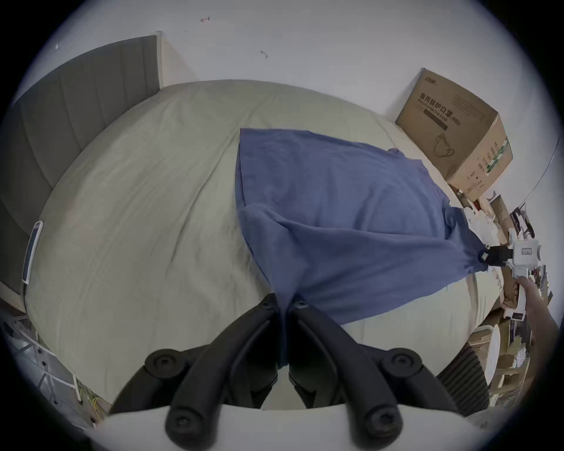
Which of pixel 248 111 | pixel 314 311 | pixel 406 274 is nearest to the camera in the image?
pixel 314 311

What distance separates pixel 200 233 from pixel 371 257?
0.705 ft

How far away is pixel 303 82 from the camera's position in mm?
698

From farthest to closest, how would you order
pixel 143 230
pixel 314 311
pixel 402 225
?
pixel 402 225
pixel 143 230
pixel 314 311

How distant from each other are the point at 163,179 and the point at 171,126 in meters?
0.203

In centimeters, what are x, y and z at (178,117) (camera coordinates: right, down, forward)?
(-27.8, -29.1, 32.8)

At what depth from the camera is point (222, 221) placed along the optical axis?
194 mm

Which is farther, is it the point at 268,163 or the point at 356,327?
the point at 268,163

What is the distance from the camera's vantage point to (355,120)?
20.74 inches

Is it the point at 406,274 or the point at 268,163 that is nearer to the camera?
the point at 406,274

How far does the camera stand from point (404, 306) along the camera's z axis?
0.174m

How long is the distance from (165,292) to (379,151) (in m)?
0.533

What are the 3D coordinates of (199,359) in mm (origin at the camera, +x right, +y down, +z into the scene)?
(-31, 50, 44)

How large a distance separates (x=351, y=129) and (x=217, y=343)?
1.915 ft

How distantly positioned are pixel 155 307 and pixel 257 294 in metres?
0.112

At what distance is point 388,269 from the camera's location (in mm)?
196

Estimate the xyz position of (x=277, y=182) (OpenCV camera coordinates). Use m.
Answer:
(-0.007, -0.064, 0.239)

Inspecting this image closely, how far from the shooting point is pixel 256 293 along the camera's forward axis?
0.522 ft

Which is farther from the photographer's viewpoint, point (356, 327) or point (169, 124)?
point (169, 124)

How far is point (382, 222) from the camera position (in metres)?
0.238

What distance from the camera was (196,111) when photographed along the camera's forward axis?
35.6 centimetres

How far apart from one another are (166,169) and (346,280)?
31.1 centimetres

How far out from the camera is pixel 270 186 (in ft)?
0.761
